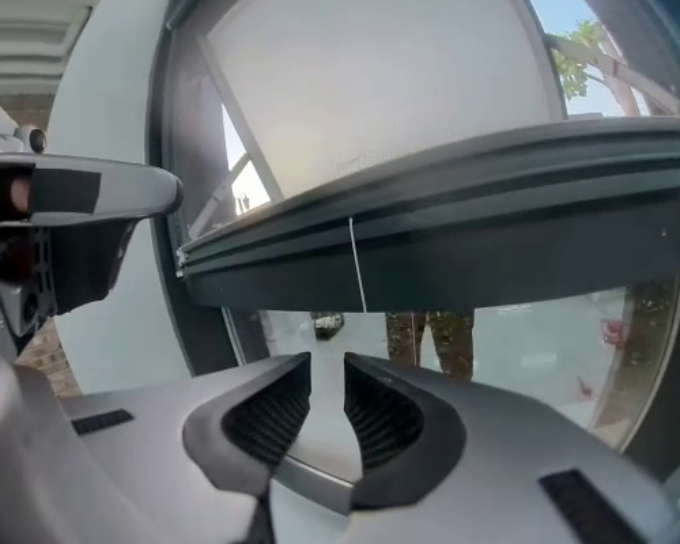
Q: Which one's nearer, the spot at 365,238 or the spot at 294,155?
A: spot at 365,238
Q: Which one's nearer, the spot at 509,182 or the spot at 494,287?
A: spot at 509,182
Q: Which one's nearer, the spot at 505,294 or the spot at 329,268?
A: spot at 505,294
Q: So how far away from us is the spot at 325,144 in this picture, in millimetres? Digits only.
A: 473
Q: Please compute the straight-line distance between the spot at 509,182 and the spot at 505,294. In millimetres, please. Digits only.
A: 85
